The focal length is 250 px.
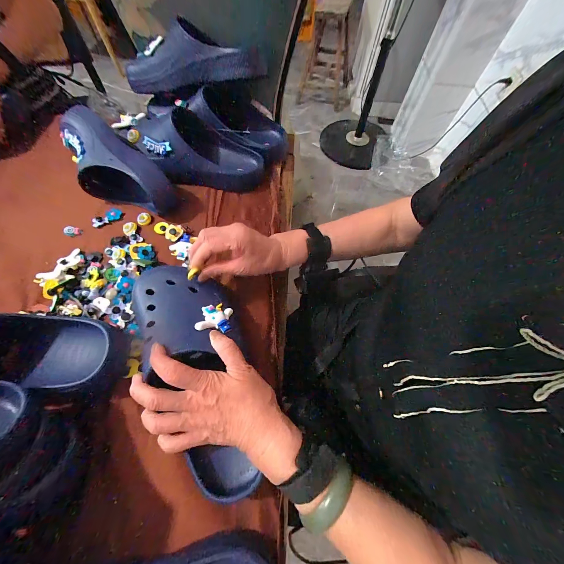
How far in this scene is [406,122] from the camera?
1359mm

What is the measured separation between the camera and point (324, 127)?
145.7cm

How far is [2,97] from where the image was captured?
1.772 feet

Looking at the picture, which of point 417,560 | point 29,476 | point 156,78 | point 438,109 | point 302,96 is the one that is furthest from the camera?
point 302,96

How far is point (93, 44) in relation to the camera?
3.930ft

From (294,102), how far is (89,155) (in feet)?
4.684

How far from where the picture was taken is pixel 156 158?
45.9 centimetres

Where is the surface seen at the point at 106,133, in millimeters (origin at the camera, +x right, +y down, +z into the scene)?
(-288, -243, 415)

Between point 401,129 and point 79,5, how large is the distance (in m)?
1.568

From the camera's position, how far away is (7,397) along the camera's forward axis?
256mm

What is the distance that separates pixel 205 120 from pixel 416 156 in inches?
49.02

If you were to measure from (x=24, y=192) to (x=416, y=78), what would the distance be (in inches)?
69.63

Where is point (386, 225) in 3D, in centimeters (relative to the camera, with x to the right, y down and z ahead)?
(15.5, -8.3, 37.5)

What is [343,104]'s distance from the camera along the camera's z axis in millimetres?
1533

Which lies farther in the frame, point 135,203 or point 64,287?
point 135,203

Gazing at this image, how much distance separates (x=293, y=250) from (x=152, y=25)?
58.7cm

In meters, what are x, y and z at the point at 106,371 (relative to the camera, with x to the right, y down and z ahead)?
(-0.228, 0.116, 0.329)

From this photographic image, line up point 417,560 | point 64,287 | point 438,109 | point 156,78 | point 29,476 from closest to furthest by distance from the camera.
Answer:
point 417,560 < point 29,476 < point 64,287 < point 156,78 < point 438,109

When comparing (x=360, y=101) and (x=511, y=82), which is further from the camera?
(x=360, y=101)

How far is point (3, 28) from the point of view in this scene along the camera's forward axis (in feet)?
2.042

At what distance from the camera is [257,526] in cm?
27.7

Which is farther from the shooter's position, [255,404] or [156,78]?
[156,78]

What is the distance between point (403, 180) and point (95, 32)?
1.611 meters
